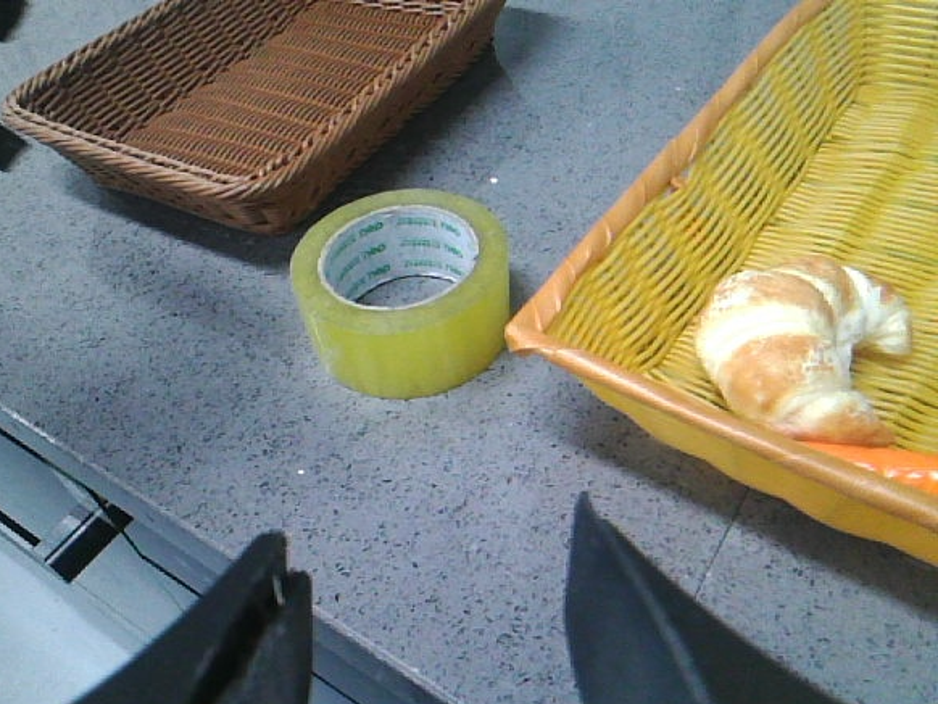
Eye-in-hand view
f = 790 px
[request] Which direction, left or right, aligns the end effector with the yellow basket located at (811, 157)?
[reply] right
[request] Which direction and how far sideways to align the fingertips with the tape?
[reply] left: 0.7 cm
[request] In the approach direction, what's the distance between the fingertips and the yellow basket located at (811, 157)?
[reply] 38.5 cm
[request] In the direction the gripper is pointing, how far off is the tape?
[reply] 25.5 cm
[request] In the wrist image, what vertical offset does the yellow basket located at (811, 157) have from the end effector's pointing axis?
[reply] up: 2.2 cm
